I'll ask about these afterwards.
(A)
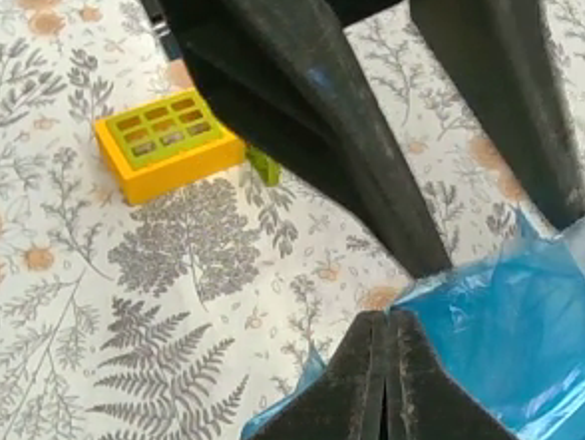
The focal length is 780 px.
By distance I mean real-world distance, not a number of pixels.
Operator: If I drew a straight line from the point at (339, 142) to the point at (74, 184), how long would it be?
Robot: About 50.3 cm.
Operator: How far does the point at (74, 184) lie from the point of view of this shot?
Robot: About 61.9 cm.
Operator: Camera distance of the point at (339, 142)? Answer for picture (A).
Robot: About 14.6 cm.
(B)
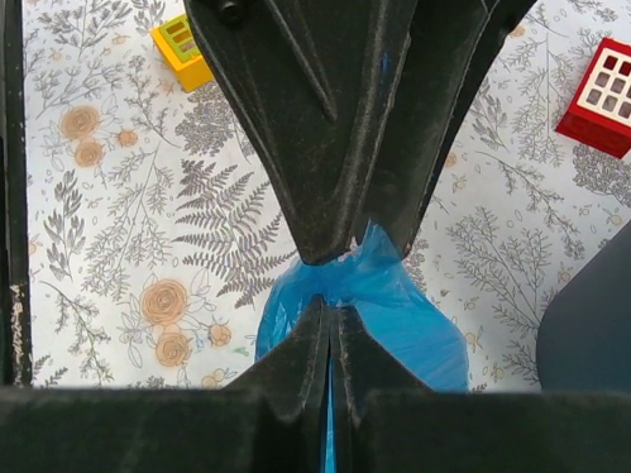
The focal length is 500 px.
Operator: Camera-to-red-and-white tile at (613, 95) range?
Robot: About 42.5 cm.
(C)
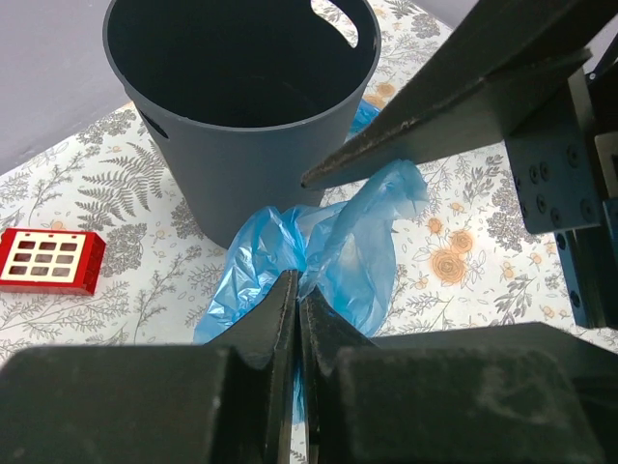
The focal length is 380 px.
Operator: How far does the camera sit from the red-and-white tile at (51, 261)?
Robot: About 39.5 cm.
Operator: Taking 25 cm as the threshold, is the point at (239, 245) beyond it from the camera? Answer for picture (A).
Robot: Yes.
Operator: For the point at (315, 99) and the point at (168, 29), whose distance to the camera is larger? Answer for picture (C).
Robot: The point at (315, 99).
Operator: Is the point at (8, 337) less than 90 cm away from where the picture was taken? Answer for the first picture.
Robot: Yes.
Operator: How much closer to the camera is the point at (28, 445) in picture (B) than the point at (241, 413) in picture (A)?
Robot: 47.9 cm.
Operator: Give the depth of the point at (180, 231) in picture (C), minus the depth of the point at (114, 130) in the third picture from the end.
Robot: -14.9 cm.
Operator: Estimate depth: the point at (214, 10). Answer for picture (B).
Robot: About 13.5 cm.
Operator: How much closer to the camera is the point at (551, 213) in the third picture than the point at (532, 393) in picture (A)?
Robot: 2.8 cm.
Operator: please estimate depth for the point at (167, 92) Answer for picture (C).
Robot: About 35.2 cm.
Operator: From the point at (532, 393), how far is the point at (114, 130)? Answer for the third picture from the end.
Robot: About 49.9 cm.
